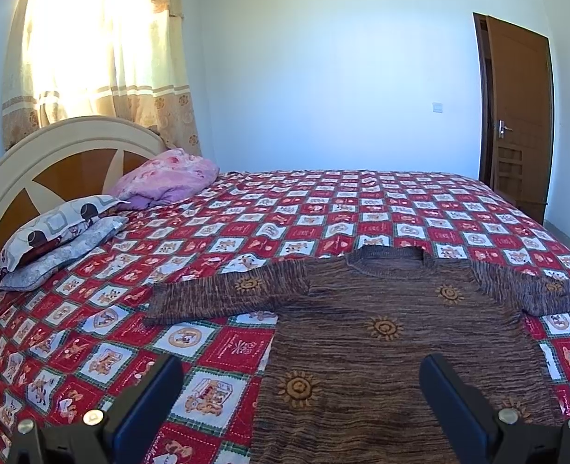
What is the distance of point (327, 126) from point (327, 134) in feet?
0.22

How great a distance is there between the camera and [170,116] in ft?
5.97

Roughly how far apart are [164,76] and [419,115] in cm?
203.0

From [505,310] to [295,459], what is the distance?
1.315 ft

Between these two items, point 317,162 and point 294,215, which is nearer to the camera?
point 294,215

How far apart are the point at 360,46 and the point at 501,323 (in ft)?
8.01

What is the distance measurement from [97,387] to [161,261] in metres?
0.41

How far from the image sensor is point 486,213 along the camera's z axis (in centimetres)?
79.6

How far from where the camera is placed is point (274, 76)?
2267mm

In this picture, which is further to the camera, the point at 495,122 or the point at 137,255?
the point at 495,122

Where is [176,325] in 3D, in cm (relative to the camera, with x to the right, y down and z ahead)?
(-18.1, 14.8, 42.6)

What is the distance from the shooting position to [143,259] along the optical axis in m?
0.71

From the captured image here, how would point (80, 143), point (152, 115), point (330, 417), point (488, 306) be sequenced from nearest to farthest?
1. point (330, 417)
2. point (488, 306)
3. point (80, 143)
4. point (152, 115)

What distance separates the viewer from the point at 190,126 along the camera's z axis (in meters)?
2.02

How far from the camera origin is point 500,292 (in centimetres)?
39.8

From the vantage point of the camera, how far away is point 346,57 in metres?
2.08

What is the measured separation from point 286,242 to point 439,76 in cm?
227.4

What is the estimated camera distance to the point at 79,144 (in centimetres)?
108.4

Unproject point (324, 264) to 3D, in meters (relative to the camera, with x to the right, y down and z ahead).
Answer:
(0.079, 0.064, 0.564)

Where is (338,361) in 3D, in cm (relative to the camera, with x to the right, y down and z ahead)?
(6.8, 16.3, 33.1)

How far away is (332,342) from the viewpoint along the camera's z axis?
36.3cm

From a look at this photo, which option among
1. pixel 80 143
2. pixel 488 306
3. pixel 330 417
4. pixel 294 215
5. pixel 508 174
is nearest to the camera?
pixel 330 417

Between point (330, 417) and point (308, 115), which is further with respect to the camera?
point (308, 115)
